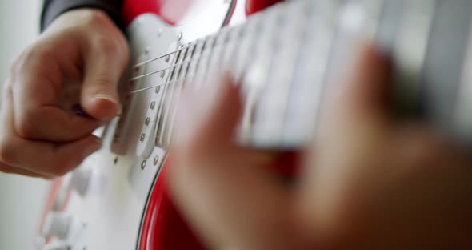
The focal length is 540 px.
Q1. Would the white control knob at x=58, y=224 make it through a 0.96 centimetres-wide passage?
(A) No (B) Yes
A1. A

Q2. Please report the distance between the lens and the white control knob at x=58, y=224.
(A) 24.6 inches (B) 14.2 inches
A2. B

